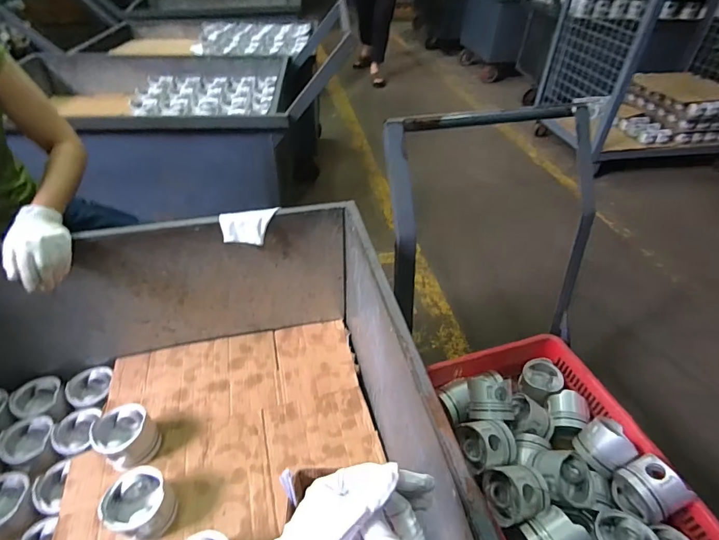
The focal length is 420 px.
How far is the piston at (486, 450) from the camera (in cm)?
92.8
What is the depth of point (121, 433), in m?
0.811
